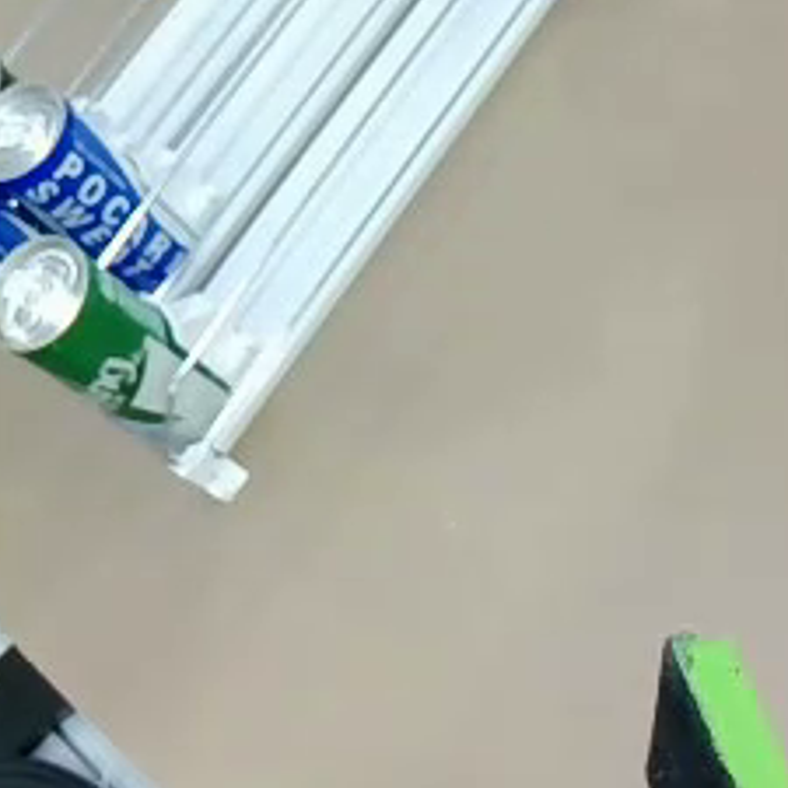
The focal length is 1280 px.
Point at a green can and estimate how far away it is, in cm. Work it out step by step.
Location: (61, 309)
Opposite edges: (73, 388), (142, 299)
Apparent size = sqrt((142 - 73)^2 + (388 - 299)^2) = 113 px
Actual size: about 4.8 cm
Distance = focal length * actual size / apparent size = 1280 * 4.8 / 113 = 54.4 cm
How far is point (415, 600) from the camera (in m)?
0.550
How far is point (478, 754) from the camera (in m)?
0.511
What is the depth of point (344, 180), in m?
0.646
